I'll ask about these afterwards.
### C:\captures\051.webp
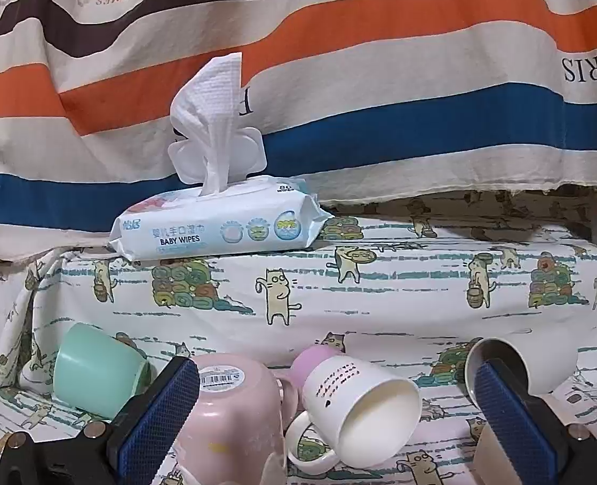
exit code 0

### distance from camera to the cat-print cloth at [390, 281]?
295 mm

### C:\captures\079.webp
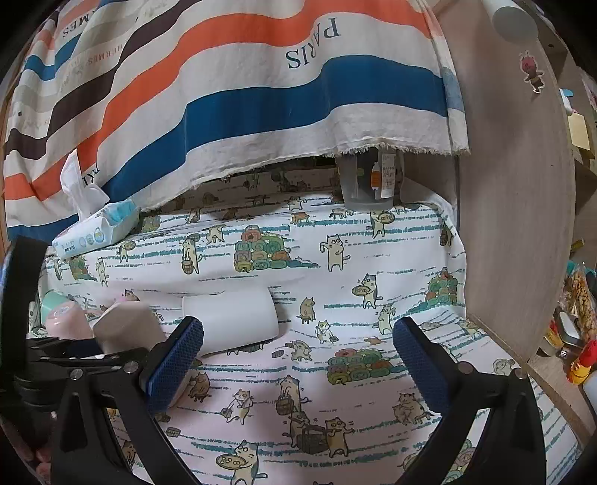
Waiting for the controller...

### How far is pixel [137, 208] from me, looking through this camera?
375 mm

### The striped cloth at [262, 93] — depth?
245 mm

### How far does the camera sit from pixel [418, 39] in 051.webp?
298 mm

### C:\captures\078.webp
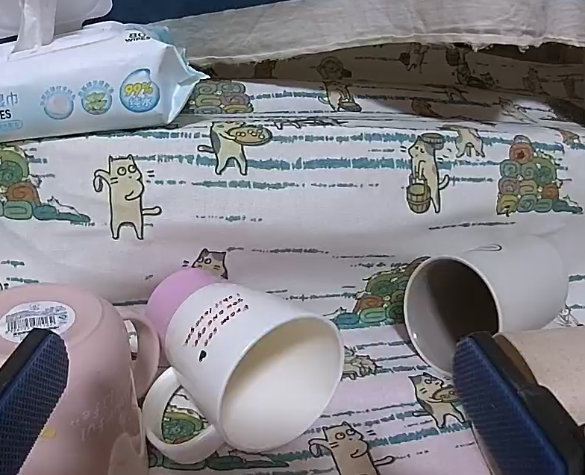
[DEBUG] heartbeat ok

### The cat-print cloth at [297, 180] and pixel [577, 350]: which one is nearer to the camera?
pixel [577, 350]

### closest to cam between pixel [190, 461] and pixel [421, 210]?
pixel [190, 461]

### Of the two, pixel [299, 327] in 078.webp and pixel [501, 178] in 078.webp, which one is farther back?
pixel [501, 178] in 078.webp

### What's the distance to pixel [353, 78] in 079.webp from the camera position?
194 mm

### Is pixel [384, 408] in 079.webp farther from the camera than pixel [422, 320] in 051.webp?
no

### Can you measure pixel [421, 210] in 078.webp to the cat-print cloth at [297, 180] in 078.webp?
90 mm

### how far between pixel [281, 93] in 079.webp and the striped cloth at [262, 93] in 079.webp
36 mm

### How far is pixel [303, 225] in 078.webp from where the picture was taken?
295 mm

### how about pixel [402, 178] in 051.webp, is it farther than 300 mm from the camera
yes

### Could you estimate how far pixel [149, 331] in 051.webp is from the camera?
327 mm

